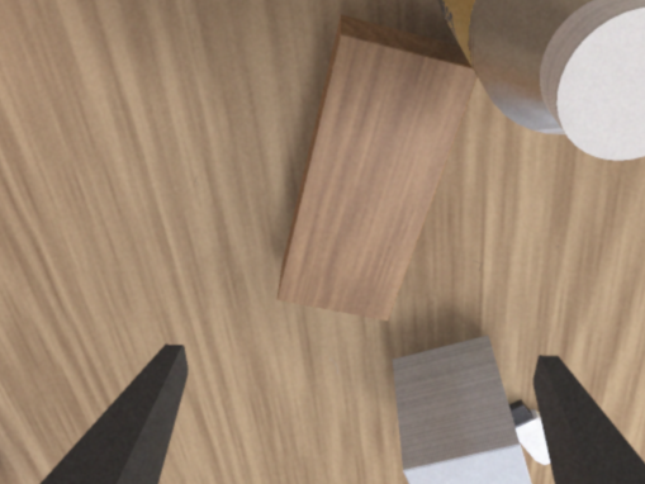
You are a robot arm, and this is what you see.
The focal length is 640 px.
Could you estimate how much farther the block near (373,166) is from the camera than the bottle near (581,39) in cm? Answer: Something like 11.1 cm.
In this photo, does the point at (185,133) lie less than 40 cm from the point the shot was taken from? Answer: yes
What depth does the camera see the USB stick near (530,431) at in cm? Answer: Its depth is about 32.6 cm.
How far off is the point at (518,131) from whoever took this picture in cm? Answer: Somewhere near 24.5 cm.
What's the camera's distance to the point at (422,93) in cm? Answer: Its depth is about 21.2 cm.
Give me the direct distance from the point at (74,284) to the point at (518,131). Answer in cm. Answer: About 20.3 cm, straight-line.
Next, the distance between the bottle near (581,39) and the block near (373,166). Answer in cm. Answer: Around 11.6 cm.
